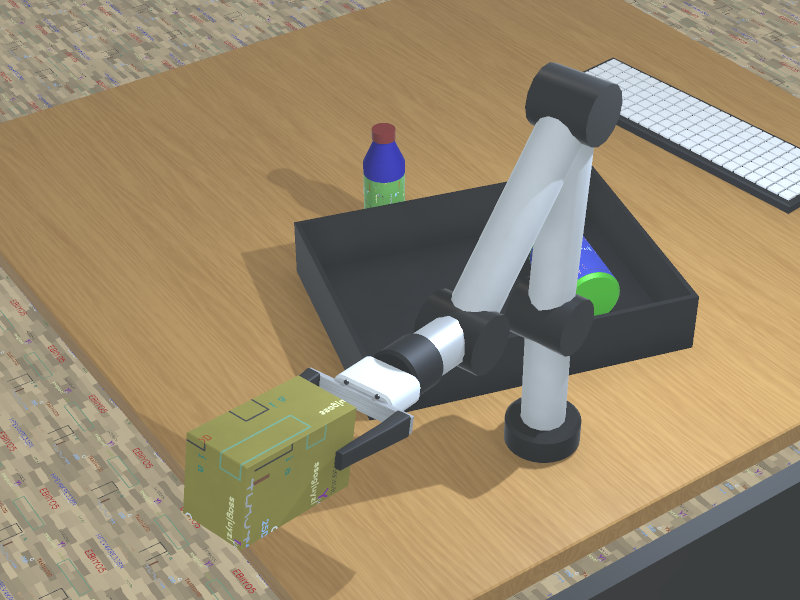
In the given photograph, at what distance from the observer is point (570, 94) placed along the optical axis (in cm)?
148.6

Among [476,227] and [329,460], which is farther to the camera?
[476,227]

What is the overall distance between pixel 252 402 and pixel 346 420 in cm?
7.9

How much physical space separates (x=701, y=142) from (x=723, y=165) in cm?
6.6

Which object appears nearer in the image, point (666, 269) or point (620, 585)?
point (620, 585)

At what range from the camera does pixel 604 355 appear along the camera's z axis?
1.842 m

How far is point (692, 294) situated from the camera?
1.840 metres

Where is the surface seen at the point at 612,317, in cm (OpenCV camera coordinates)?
(24.1, 2.0, 181.1)

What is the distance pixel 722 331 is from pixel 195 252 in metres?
0.669

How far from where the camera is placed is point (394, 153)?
1992 mm

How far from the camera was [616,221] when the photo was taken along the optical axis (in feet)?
6.589

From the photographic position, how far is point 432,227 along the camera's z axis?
203.0 cm

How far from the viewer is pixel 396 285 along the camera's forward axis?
6.492 feet

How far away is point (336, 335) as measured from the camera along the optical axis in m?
1.858

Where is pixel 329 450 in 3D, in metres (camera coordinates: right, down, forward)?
(-0.058, 0.125, 1.323)

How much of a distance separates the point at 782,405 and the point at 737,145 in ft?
1.759

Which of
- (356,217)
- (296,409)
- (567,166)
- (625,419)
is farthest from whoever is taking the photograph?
(356,217)
